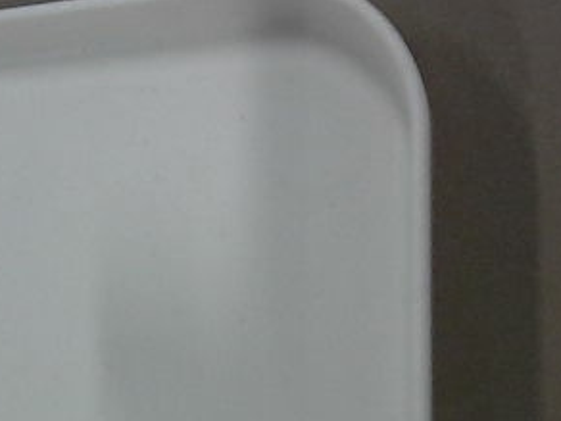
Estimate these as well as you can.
How far into the scene is the spot at (98, 56), counting from the camera, in inches? Leave out the unit.
Answer: 8.2
Which sits in front relative to the camera, the spot at (43, 360) or the spot at (377, 74)?
Answer: spot at (377, 74)
Quick sanity check: the spot at (327, 16) more than 11 in out from the camera? Write 1 for yes and 0 for no.
Answer: 0
Estimate depth: the spot at (556, 158). Give it in inches. Leave out the unit.
Answer: 6.4
The spot at (314, 68) is less than 17 in from camera, true? Write 1 for yes and 0 for no.
Answer: 1
Distance of the spot at (275, 362) from the lens, in inches? Leave out the unit.
Answer: 7.3
Estimate the distance that separates the spot at (327, 16) and the spot at (556, 158). Give it in inches. Leave out the unit.
Answer: 2.1
